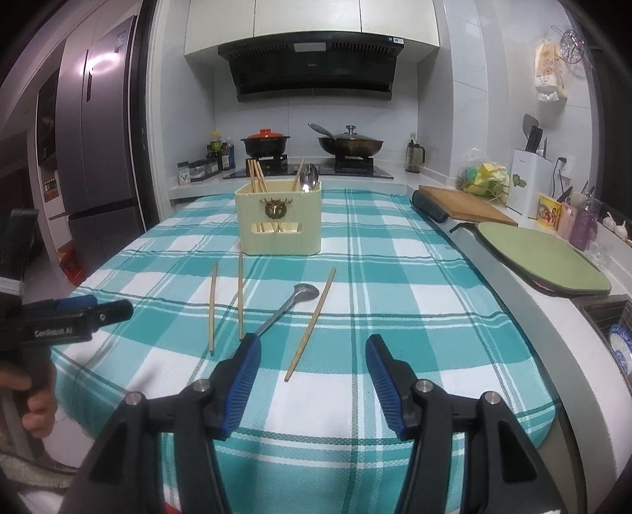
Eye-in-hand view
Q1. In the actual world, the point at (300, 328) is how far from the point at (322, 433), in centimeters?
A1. 14.3

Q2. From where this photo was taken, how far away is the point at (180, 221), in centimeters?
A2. 68.4

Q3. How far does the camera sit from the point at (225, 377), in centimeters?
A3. 8.3

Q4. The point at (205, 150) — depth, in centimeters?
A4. 118.6

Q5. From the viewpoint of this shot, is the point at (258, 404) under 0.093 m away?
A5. No

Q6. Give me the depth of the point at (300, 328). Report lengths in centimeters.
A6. 29.9

